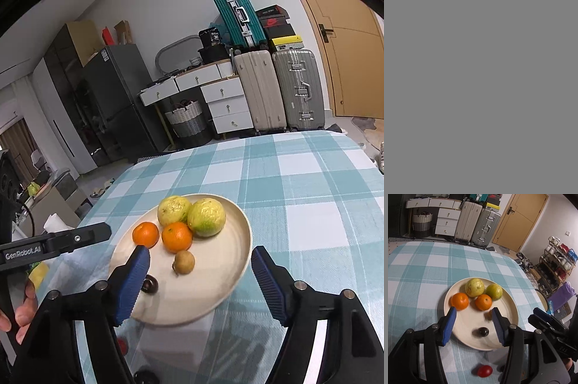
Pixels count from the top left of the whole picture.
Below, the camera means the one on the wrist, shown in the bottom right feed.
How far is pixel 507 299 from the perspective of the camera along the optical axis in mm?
273

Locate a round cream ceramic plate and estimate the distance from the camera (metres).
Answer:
[511,309], 0.257 metres

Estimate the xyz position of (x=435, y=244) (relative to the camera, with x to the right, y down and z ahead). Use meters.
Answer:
(-0.217, -0.207, 0.342)

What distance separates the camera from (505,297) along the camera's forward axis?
0.278 metres

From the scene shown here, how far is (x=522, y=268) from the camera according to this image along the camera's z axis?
1507 millimetres

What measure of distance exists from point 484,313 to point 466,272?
156 millimetres

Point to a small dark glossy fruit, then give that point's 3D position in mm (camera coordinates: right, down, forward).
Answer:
[483,331], at (3, 92, 179)

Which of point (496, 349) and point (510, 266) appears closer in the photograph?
point (496, 349)

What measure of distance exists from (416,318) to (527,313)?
34.3 centimetres

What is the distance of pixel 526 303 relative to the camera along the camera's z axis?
1.079ft

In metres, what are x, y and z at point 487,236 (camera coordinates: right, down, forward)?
(0.091, -0.907, 1.389)

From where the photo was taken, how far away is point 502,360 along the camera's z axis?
0.165 metres

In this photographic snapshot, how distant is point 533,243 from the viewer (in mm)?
1870

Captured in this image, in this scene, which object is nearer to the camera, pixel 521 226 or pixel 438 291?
pixel 438 291

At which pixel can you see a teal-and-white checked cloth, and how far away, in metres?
[418,276], 0.214 metres

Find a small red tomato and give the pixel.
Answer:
(485, 371)

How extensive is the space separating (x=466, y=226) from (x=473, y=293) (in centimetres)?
142.6

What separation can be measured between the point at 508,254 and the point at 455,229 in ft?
4.204

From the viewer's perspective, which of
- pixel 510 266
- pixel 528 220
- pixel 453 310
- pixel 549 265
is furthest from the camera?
pixel 528 220

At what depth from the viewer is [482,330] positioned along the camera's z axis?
18.1cm

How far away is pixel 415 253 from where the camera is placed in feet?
0.852
